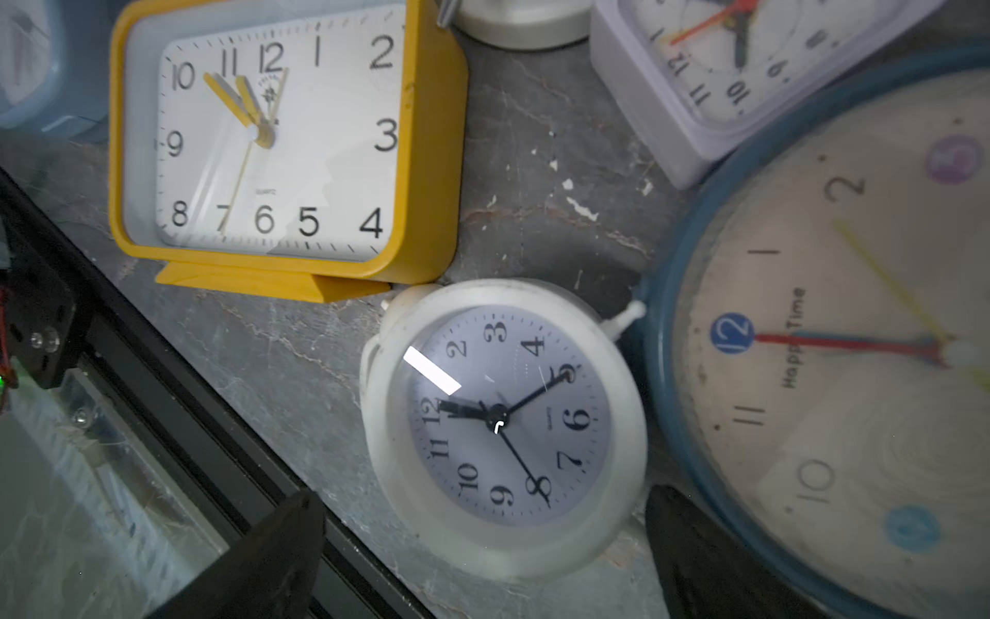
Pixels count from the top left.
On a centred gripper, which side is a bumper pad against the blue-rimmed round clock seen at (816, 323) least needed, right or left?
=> Left
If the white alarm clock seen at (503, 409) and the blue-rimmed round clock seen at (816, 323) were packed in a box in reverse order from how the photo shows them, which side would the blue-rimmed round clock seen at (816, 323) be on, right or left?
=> Left
